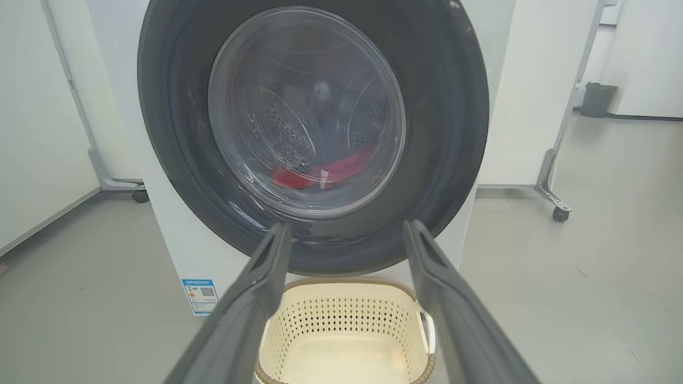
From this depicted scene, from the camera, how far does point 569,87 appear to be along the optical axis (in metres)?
0.945

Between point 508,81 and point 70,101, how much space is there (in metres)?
1.376

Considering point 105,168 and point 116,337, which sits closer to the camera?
point 116,337

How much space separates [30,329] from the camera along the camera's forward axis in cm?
51.6

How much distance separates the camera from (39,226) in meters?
0.771

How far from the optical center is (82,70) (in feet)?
2.700

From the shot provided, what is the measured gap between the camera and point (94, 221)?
0.839 metres

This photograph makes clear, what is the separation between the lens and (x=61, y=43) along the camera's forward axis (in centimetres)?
78.7

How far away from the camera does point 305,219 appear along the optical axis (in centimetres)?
47.5

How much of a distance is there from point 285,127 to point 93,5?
0.288 m

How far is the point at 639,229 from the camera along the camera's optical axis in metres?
0.980

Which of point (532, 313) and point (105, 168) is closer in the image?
point (532, 313)

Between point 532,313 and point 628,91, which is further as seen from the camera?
point 628,91

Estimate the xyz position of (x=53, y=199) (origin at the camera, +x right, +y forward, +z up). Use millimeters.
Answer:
(-849, 817, -22)

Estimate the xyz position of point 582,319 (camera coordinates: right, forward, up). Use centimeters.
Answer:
(58.4, 66.5, -31.0)

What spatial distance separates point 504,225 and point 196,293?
0.965 m

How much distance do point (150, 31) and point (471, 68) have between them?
383 millimetres

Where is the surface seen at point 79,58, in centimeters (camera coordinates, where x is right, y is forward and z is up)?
(-75.9, 80.7, 38.8)

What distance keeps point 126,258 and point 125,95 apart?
49.7 centimetres

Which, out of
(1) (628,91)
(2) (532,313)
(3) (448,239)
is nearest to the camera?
(3) (448,239)

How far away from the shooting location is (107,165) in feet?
3.190

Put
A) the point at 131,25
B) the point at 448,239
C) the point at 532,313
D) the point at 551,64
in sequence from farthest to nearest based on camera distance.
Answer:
the point at 551,64 → the point at 532,313 → the point at 448,239 → the point at 131,25

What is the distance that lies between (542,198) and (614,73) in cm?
192.7
